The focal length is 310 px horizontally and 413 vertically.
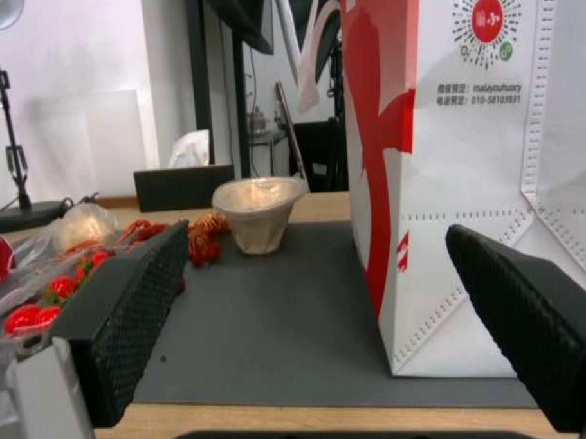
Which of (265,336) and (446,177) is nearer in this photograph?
(446,177)

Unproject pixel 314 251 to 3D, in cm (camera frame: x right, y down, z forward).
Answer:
(3.3, 3.7, 48.1)

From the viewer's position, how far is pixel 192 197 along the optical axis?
0.796 meters

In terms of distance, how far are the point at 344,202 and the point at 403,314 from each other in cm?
50.2

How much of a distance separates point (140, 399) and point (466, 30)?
0.999ft

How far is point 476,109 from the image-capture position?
0.675 feet

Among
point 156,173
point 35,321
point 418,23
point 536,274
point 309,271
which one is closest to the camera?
point 536,274

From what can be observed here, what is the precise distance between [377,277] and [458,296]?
6.6 centimetres

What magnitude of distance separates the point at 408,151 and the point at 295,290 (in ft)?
0.684

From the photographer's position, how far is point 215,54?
1.136m

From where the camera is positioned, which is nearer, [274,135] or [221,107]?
[221,107]

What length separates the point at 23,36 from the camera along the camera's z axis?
85.5cm

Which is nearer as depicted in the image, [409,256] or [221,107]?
[409,256]

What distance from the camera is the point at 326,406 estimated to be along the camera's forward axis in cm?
22.5

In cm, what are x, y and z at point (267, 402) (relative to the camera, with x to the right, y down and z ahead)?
(-1.9, 10.2, 23.2)

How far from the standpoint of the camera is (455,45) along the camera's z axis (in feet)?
0.651

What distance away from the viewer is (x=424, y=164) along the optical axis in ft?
0.693

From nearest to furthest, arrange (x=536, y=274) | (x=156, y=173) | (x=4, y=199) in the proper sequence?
(x=536, y=274) → (x=156, y=173) → (x=4, y=199)

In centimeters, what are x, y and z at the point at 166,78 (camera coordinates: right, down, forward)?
(-38.9, -32.6, 95.0)

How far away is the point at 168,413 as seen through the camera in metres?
0.227

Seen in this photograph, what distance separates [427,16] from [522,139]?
91 mm

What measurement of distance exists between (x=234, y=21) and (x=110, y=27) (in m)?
0.436

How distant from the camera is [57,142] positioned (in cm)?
91.2
